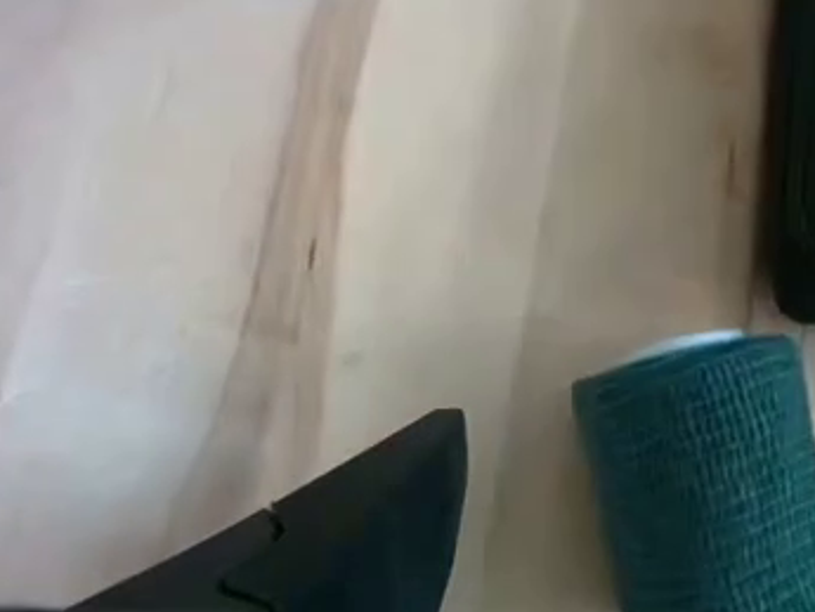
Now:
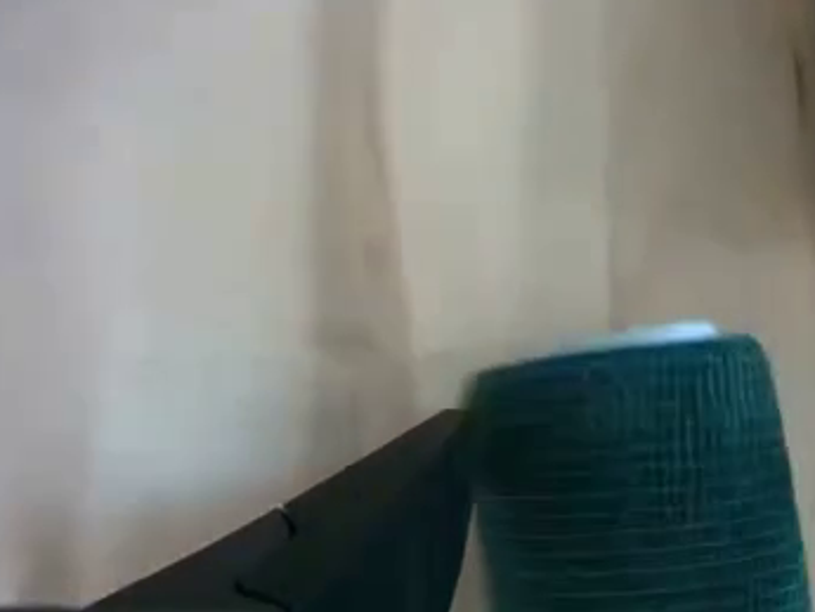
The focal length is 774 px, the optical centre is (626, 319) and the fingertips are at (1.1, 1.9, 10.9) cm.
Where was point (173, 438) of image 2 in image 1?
[83, 393]
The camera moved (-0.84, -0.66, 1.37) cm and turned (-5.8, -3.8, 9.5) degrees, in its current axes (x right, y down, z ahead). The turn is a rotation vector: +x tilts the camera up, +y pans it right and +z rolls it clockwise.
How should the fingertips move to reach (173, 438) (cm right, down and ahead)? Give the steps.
Match in image 1: (83, 393)
Lens distortion: small
Without the rotation = (83, 393) rotated by (5.8, 3.8, -9.5) degrees = (173, 393)
Parallax in y = 393 - 438 = -45 px
Pixels from centre = 393 - 319 = 74 px
Depth = (focal length * move down - pixels from centre * move ahead) / parallax = (774 * (-0.66) - 74 * 1.37) / (-45) = (-510.84 - 101.38) / (-45) = -612.22 / (-45) = 13.6 cm
Right of the camera = (x - centre x) * depth / focal length = (173 - 626) * 13.6 / 774 = -8.0 cm
Down from the camera = (y - centre y) * depth / focal length = (438 - 319) * 13.6 / 774 = 2.1 cm
From the fingertips = (right, down, depth) - fingertips = (-8.0, 2.1, 13.6) - (1.1, 1.9, 10.9) = (-9.1, 0.2, 2.7) cm
Between the fingers? no
